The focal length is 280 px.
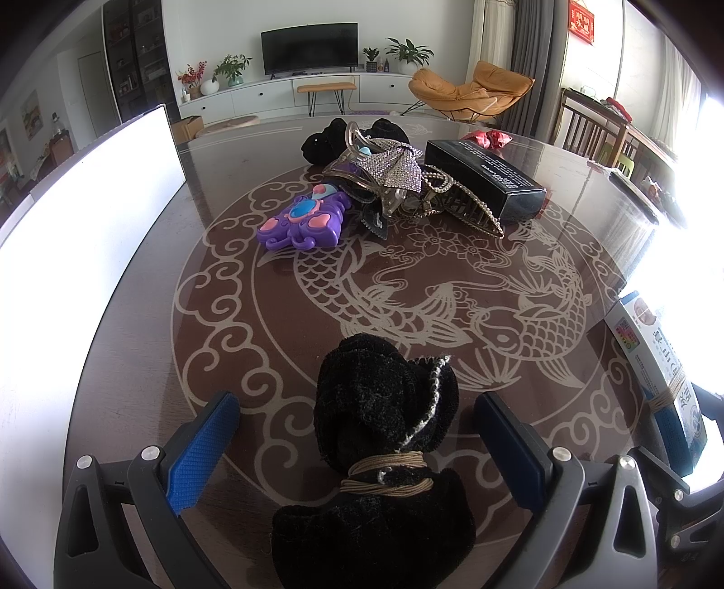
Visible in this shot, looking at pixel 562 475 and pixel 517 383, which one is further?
pixel 517 383

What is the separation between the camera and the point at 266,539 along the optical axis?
0.077 meters

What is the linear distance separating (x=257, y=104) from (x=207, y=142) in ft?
7.886

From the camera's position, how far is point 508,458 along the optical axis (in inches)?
2.95

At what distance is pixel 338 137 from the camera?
0.212m

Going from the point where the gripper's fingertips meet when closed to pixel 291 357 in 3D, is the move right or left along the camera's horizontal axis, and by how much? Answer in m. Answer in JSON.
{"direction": "left", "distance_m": 0.029}

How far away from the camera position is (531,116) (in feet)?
4.992

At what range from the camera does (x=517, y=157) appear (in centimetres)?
29.3

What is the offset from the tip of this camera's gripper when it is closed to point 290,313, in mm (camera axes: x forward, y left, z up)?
(9, 32, 35)

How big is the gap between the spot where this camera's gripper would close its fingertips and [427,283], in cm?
6.9

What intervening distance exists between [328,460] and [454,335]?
0.274ft

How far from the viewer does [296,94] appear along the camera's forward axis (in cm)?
189.1

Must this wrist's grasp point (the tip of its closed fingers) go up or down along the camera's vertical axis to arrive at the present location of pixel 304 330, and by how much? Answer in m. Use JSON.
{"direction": "up", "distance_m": 0.027}

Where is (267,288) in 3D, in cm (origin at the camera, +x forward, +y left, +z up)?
(14.9, 4.9, 1.4)

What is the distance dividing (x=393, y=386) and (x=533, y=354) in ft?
0.302

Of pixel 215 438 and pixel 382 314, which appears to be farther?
pixel 382 314

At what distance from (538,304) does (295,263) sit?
0.150 metres

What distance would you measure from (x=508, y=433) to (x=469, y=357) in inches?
1.98

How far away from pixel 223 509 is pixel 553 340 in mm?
182

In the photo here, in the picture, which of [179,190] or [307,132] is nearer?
[179,190]

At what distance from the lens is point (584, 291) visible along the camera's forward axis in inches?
5.89

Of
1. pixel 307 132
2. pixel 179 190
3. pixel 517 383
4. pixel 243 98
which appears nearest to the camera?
pixel 517 383

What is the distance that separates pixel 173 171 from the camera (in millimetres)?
218

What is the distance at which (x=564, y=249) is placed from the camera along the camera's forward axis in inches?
6.94

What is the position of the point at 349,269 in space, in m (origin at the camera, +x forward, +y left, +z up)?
(0.157, 0.003, 0.025)

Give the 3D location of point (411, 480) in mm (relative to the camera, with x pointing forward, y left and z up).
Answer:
(68, -16, -47)

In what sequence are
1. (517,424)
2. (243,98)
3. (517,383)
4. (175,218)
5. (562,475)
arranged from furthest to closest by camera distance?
(243,98), (175,218), (517,383), (517,424), (562,475)
